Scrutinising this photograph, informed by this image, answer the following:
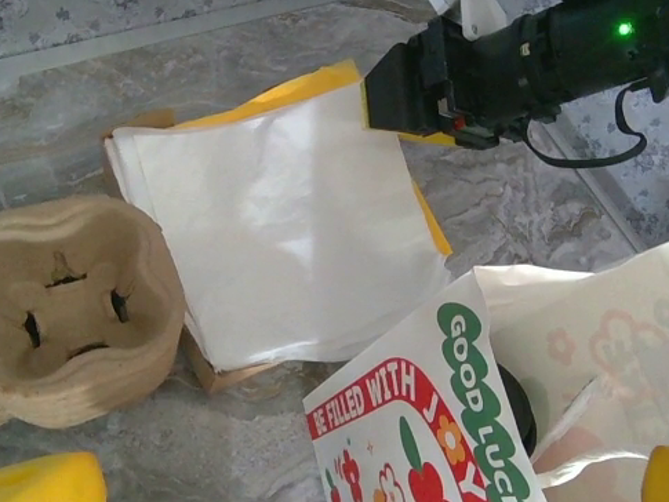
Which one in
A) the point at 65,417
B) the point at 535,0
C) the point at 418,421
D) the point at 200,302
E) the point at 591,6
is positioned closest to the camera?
the point at 418,421

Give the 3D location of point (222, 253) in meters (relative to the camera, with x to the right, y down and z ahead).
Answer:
(-0.082, 0.002, 0.407)

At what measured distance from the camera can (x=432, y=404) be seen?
221 millimetres

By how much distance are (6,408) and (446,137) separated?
31.9 cm

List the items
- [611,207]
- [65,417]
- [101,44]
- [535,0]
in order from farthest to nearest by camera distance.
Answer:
[535,0] → [611,207] → [101,44] → [65,417]

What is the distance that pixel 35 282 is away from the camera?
310 millimetres

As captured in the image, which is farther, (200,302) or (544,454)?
(200,302)

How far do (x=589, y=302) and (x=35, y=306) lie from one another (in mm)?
304

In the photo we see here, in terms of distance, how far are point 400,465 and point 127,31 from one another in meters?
0.479

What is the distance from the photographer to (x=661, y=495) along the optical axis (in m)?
0.084

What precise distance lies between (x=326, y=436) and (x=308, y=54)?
15.39 inches

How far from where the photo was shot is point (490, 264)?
529 millimetres

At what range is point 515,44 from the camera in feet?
1.048

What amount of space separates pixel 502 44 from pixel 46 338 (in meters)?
0.314

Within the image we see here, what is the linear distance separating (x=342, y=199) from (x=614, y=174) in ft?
1.381

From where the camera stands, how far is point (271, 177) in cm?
44.1

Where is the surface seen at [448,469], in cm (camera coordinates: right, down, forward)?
(4.6, 8.9, 21.3)

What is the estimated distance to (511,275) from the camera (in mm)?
203

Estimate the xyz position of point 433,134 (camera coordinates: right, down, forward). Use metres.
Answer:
(0.070, -0.082, 0.382)

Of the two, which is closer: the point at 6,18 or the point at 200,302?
the point at 200,302

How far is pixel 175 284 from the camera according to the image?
0.301 meters

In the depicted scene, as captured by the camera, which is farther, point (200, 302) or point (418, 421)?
point (200, 302)

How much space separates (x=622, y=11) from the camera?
26.1 centimetres
